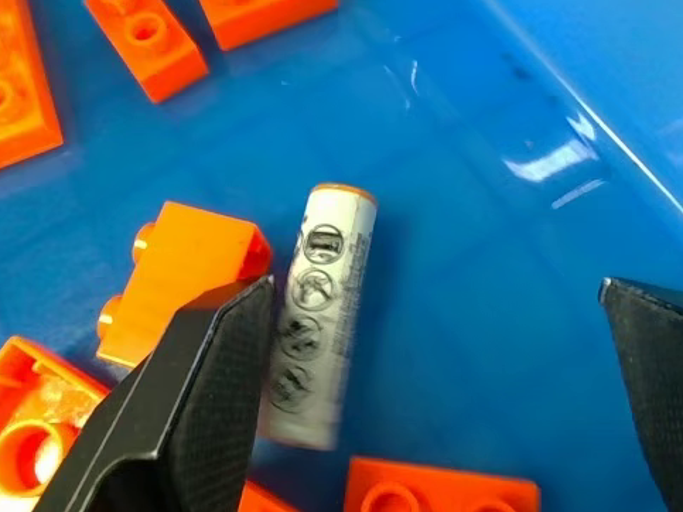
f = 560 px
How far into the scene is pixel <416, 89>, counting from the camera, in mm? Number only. 143
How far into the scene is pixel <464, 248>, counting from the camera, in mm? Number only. 126
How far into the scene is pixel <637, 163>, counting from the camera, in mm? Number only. 128
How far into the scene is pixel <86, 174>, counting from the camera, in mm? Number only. 142
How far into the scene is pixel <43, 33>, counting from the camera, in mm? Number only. 159
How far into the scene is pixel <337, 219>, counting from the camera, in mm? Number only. 115
